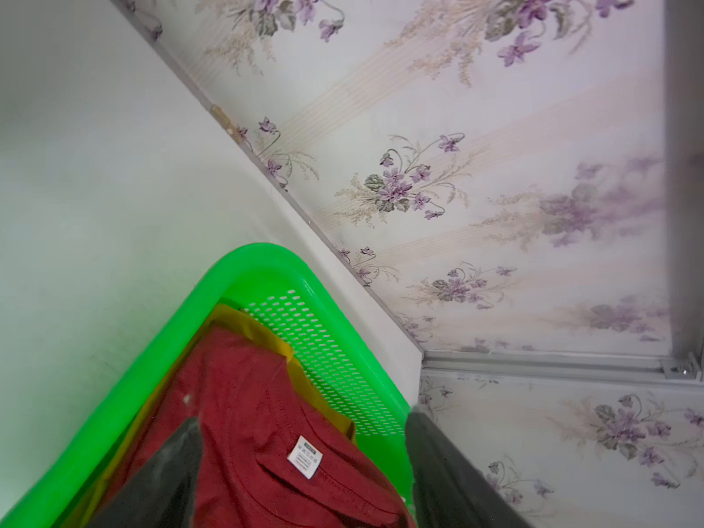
Input: Does the red cloth at x=232, y=387 appear on the left or right relative to the tool tip?
Options: right | left
Output: left
